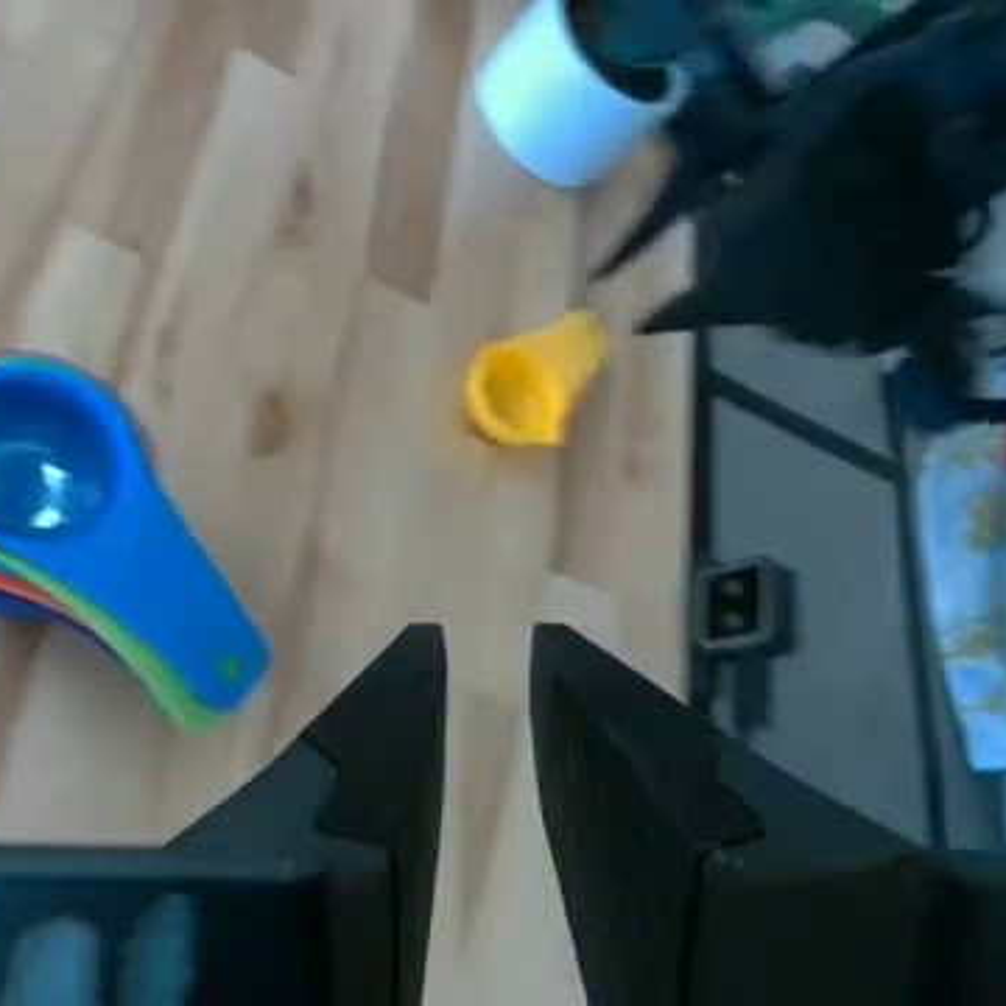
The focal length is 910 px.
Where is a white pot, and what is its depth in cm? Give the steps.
Location: (565, 124)
Edge pixels: (492, 55), (639, 141)
Apparent span = √((639 − 492)² + (141 − 55)²) = 170 px
True span ≈ 10.1 cm
Distance = focal length × true span / apparent span = 910 × 10.1 / 170 = 54.1 cm
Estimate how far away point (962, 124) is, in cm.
23.6
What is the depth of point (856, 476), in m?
2.076
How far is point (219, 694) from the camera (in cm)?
29.8
